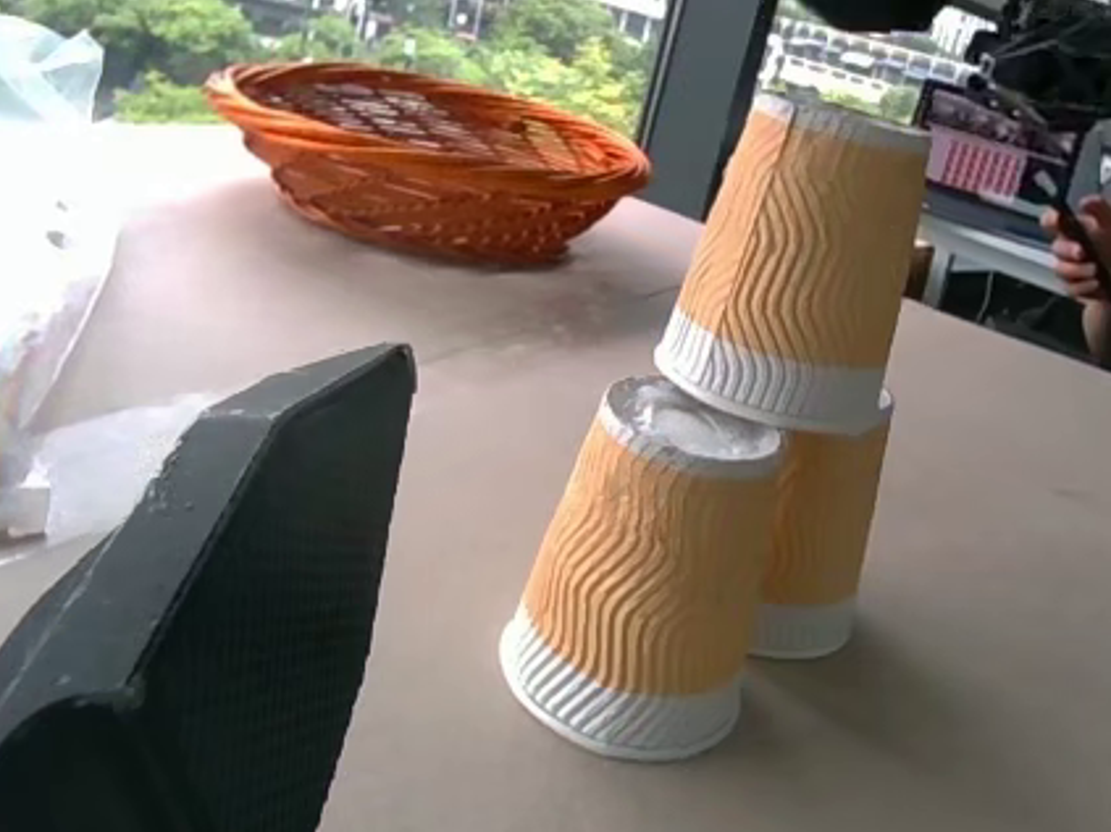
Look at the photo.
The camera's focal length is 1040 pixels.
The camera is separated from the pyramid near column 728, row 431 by 28.9 cm.
